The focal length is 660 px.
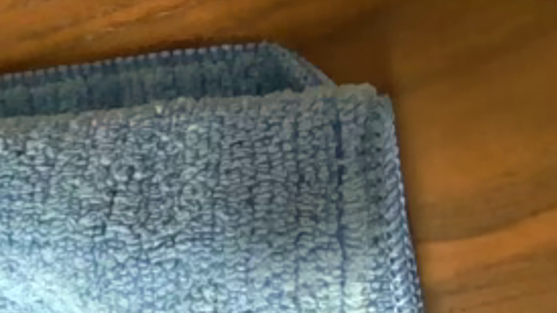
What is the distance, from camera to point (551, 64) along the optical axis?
0.503ft

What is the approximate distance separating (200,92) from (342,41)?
3.6 centimetres

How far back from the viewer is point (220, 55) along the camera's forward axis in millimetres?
156

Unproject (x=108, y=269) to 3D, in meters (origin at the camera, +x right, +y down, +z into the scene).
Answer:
(-0.036, 0.024, 0.138)

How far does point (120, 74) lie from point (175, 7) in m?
0.021

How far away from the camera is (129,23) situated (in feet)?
0.527

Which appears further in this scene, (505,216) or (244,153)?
(505,216)

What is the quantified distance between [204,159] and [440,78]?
59 mm

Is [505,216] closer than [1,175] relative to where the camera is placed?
No

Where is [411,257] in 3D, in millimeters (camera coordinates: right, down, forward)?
(30, 23, 153)

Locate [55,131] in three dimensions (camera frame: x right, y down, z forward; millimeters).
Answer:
(-49, -6, 140)

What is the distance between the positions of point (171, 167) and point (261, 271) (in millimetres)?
28

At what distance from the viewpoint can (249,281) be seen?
13.7 cm

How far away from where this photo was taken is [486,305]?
0.161 meters

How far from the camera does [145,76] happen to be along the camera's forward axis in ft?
0.520

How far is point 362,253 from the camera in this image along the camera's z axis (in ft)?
0.455

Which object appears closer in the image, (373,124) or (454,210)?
(373,124)

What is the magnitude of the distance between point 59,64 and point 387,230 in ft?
0.296

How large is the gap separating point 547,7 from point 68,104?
114 millimetres

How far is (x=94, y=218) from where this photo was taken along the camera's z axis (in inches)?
5.41

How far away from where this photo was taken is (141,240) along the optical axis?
0.137 m
